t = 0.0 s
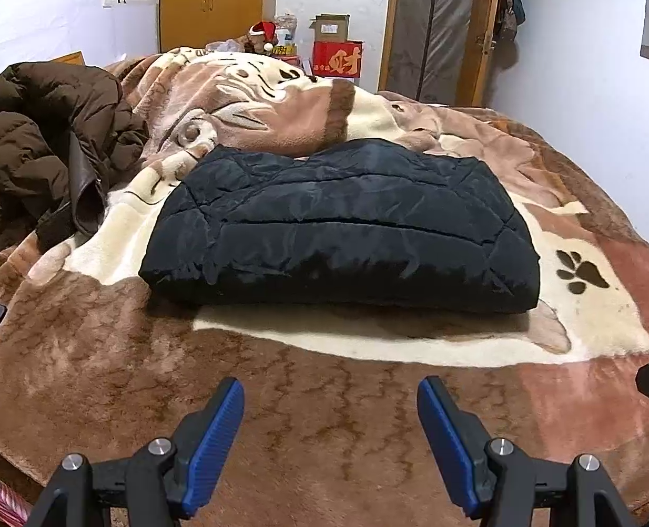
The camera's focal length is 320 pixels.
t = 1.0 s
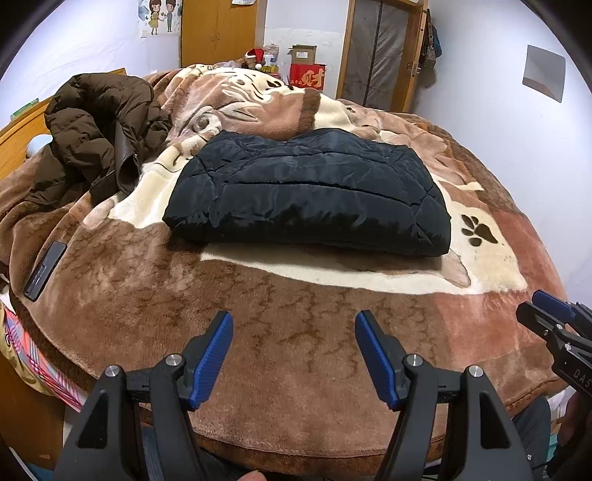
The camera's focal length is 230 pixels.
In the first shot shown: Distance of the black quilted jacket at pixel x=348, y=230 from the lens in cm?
approximately 33.2 cm
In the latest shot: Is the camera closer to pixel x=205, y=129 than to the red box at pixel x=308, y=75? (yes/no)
yes
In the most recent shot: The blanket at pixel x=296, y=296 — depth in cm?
approximately 31.3 cm
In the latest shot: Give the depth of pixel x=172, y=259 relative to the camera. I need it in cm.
approximately 33.5 cm
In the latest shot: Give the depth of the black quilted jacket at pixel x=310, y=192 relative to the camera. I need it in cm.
approximately 31.1 cm
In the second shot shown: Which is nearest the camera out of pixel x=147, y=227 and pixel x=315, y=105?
pixel x=147, y=227
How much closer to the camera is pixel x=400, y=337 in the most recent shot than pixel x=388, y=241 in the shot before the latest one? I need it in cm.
6.0 cm
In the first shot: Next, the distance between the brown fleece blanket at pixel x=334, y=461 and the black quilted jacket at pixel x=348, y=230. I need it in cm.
approximately 22.3 cm
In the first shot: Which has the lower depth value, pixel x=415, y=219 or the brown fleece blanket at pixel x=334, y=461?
the brown fleece blanket at pixel x=334, y=461
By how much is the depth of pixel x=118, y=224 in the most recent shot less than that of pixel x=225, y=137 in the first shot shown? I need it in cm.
29.6 cm
